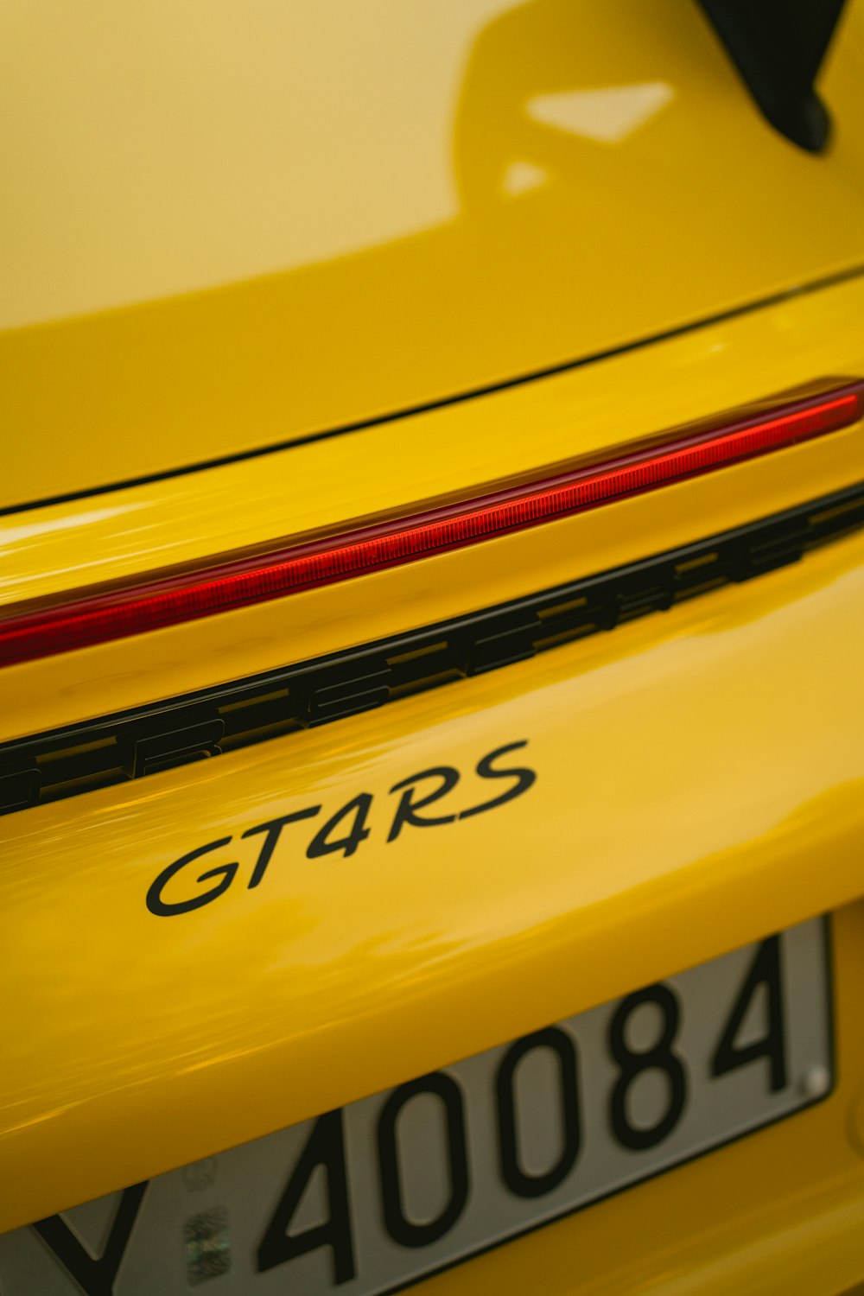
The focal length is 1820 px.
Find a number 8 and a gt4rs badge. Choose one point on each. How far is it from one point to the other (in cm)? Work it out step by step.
Number 8: pixel (644, 1064), depth ≈ 79.7 cm
Gt4rs badge: pixel (337, 829), depth ≈ 74.8 cm
Offset across the image ≈ 17.1 cm
Depth offset = 79.7 - 74.8 = 4.9 cm
Distance = sqrt(offset across the image^2 + depth offset^2) = sqrt(17.1^2 + 4.9^2) = 17.8 cm
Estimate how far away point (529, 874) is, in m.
0.745
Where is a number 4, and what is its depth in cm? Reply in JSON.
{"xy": [775, 1020], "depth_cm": 81.8}
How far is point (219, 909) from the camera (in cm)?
72.6
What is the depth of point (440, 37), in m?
0.850
